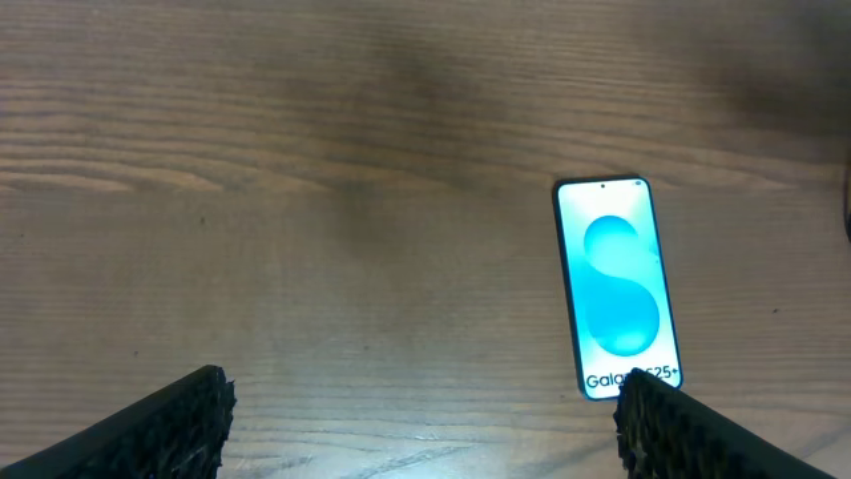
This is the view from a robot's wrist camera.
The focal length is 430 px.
Question: Is the phone @ (613, 266) leftward or rightward of the gripper?
(A) right
(B) left
Answer: (A)

Question: What forward distance along the tool axis separates the fingertips from the phone @ (613, 266)?
(A) 38.6 cm
(B) 20.3 cm
Answer: (B)

